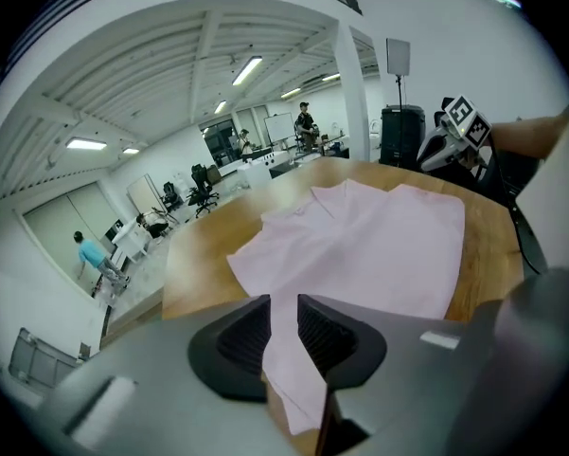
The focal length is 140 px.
Q1. Compared with the surface at x=161, y=256, is the surface at x=156, y=287 closer to the camera?
(A) No (B) Yes
A1. B

Q2. Compared with the surface at x=206, y=250, is the surface at x=277, y=334 closer to the camera?
(A) No (B) Yes
A2. B

Q3. Compared with the surface at x=316, y=335, is the surface at x=300, y=252 closer to the camera?
(A) Yes (B) No
A3. B

Q4. How far is the surface at x=156, y=287 located from the surface at x=300, y=252?
(A) 280.6cm (B) 176.6cm
A4. A

Q5. is the surface at x=298, y=266 further away than 20cm from cam
(A) Yes (B) No
A5. A

